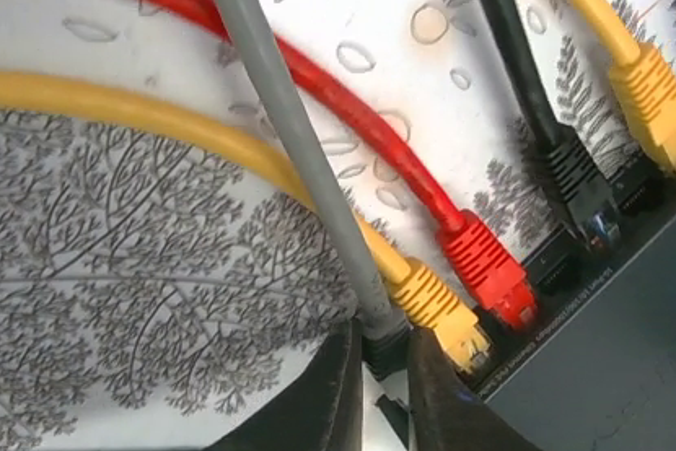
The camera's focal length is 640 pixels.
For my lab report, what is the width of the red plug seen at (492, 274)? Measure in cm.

approx. 1.3cm

